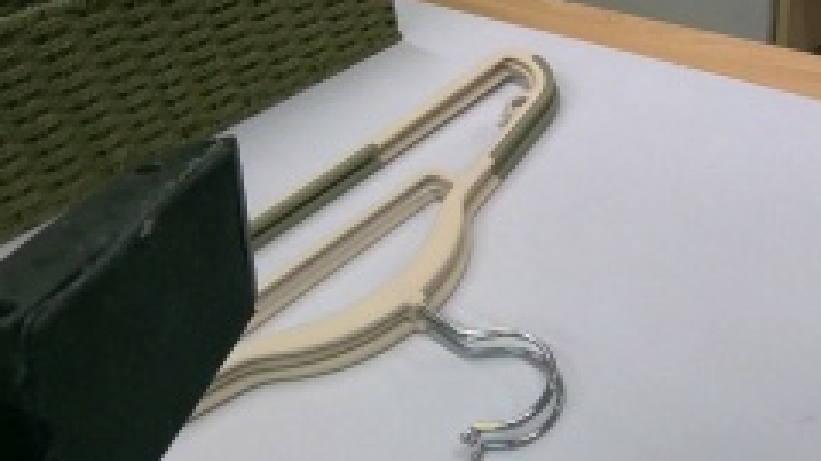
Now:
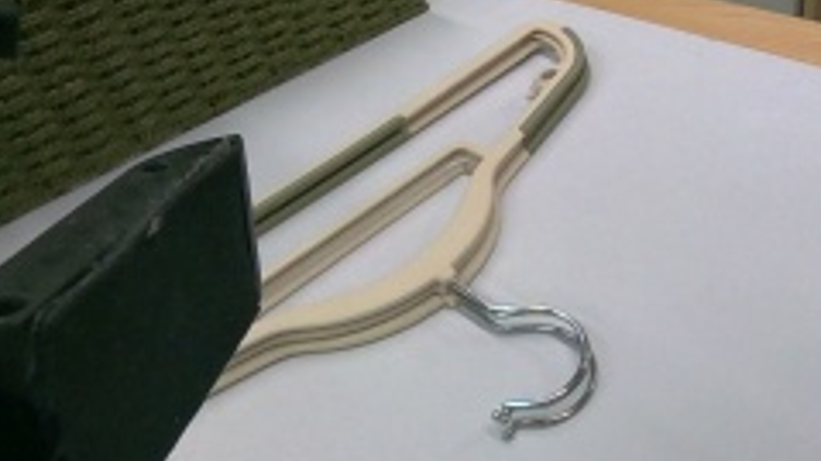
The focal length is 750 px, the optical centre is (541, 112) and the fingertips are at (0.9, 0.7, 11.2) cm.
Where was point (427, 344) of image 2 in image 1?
[397, 369]
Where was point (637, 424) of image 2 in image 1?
[605, 443]
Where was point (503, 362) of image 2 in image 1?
[472, 386]
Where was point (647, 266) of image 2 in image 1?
[615, 288]
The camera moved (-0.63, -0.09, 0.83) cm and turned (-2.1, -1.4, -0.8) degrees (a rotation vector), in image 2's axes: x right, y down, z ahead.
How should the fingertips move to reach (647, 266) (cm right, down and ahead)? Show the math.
Match in image 1: (615, 288)
Lens distortion: small
With the camera's turn undone = (615, 288) rotated by (2.1, 1.4, 0.8) degrees = (631, 261)
Parallax in x = 631 - 647 = -16 px
Pixels from centre = 631 - 541 = 90 px
Depth = (focal length * move right - pixels from centre * move ahead) / parallax = (750 * (-0.63) - 90 * 0.83) / (-16) = (-472.5 - 74.7) / (-16) = -547.2 / (-16) = 34.2 cm
Right of the camera = (x - centre x) * depth / focal length = (647 - 541) * 34.2 / 750 = 4.8 cm
Down from the camera = (y - centre y) * depth / focal length = (266 - 112) * 34.2 / 750 = 7.0 cm
Offset = (right, down, depth) - fingertips = (4.8, 7.0, 34.2) - (0.9, 0.7, 11.2) = (3.9, 6.3, 23.0) cm
Between the fingers? no
